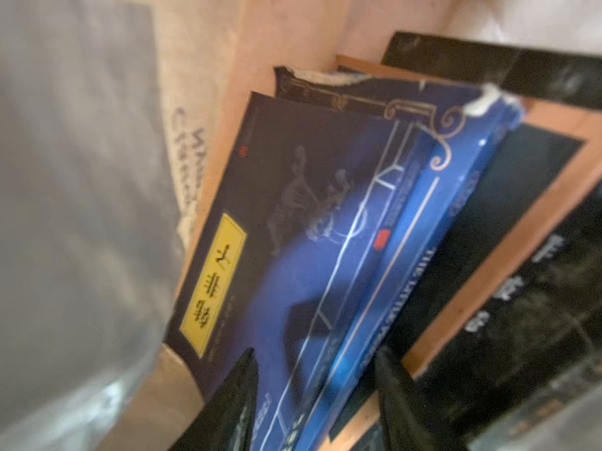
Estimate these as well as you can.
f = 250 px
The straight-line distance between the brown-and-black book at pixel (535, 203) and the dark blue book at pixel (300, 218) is 8 cm.
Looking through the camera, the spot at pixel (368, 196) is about 9 cm away.
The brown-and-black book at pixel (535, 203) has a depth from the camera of 6 cm.
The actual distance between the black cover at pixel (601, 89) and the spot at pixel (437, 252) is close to 6 cm.
